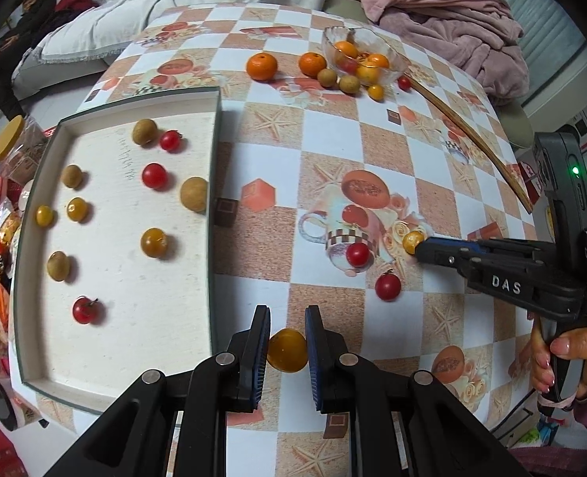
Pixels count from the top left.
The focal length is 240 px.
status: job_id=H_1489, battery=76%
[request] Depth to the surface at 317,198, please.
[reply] Approximately 8.5 inches
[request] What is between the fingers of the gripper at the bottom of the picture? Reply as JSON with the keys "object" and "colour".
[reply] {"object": "small round fruit", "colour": "orange-yellow"}
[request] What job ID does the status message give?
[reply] H_1489
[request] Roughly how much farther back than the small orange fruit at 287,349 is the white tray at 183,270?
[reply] Approximately 2.8 inches
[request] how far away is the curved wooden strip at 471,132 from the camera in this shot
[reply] Approximately 11.7 inches
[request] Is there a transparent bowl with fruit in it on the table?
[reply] Yes, there is a clear bowl with fruit in it near the far edge of the table.
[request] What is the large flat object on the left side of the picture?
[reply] A white tray with a dark rim
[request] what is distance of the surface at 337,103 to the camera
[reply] Approximately 10.3 inches
